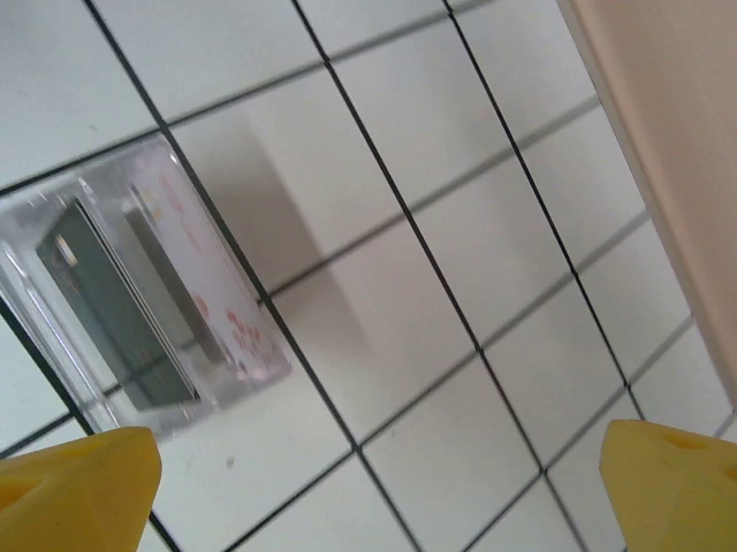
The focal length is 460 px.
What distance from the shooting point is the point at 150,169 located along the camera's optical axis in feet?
0.564

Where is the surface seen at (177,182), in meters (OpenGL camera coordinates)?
(-0.071, 0.037, -0.169)

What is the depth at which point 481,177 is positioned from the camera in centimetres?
30.1

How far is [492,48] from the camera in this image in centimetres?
31.0

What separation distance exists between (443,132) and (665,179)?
0.201 metres

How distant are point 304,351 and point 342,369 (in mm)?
25

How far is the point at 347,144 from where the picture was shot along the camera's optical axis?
0.867 ft

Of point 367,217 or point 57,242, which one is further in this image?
point 367,217

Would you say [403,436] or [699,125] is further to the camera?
[699,125]

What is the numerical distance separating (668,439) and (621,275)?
30.8cm

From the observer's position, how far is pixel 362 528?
25.6cm

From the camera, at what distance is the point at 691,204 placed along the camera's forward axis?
0.357 meters

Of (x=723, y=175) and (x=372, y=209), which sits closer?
(x=372, y=209)

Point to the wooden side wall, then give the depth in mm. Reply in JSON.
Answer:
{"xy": [674, 127], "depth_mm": 342}

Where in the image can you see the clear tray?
[219, 276]

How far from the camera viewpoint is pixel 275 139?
0.248m

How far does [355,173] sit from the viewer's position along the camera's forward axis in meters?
0.266

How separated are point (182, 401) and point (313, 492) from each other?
4.03 inches

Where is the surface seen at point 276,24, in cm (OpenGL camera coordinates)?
(-5.1, 14.3, -25.1)
